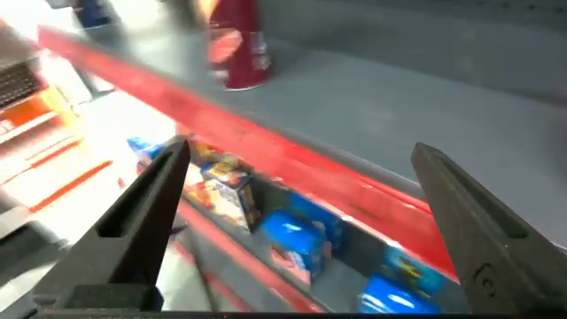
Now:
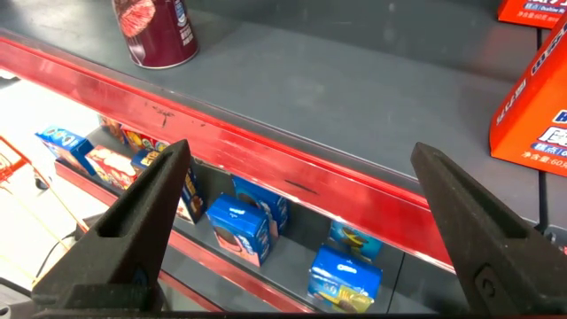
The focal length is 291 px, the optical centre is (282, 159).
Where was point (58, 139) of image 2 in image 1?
[141, 144]
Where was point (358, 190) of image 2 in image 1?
[418, 219]
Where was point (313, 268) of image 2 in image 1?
[364, 295]
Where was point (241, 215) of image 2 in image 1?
[296, 231]
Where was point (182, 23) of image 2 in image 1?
[262, 51]
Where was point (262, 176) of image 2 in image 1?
[320, 194]
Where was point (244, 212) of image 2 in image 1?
[300, 229]
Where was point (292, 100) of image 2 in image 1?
[357, 125]
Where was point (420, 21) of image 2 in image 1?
[499, 49]
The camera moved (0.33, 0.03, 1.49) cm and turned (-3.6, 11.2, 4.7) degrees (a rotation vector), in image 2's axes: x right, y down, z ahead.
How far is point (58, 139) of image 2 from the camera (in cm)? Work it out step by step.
Match in image 1: (141, 144)
Lens distortion: small
Corrected for the turn = (141, 144) rotated by (3.6, -11.2, -4.7) degrees = (60, 138)
Shift in x = 60 - 58 = 2 px, too small to triangulate
Depth ≈ 68.7 cm
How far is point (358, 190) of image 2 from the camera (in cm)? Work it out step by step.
Match in image 1: (418, 219)
Lens distortion: small
Corrected for the turn = (418, 219) rotated by (3.6, -11.2, -4.7) degrees = (356, 189)
Shift in x = 356 - 358 = -2 px, too small to triangulate
Depth ≈ 19.1 cm
